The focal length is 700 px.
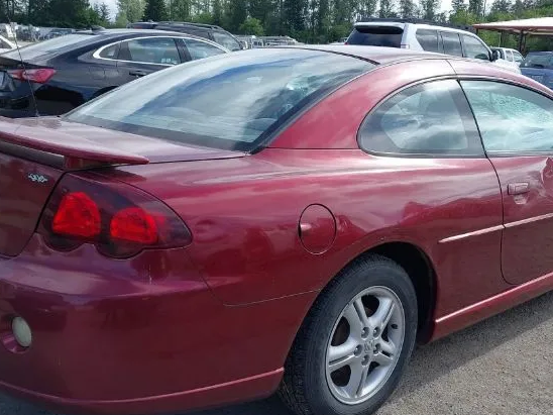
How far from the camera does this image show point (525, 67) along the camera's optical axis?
56.0ft

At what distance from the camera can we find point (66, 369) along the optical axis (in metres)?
2.15

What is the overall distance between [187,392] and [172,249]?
1.61 ft

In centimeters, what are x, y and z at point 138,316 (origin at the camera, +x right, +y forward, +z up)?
(-41, 211, -32)

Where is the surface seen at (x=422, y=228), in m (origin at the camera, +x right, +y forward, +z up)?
(0.59, 2.81, -0.09)

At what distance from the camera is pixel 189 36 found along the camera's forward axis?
9679 mm

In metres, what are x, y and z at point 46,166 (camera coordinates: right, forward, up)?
(-0.71, 2.26, 0.13)

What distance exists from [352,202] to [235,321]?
0.63m

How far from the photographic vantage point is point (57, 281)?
2129 mm

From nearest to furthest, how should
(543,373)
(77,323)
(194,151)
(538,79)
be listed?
(77,323)
(194,151)
(543,373)
(538,79)

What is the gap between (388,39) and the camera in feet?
38.3

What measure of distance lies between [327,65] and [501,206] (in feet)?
3.37

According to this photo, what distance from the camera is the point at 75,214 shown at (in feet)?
7.11

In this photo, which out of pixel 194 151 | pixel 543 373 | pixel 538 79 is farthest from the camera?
pixel 538 79

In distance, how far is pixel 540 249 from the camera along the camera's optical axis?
11.6ft

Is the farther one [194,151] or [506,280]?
[506,280]

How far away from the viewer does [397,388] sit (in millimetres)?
3085

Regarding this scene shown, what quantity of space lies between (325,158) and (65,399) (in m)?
1.21

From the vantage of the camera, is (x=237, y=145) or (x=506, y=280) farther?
(x=506, y=280)

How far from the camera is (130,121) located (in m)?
3.01

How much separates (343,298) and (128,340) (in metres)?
0.81

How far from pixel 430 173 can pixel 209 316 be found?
1208mm

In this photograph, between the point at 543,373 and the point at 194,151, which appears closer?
the point at 194,151
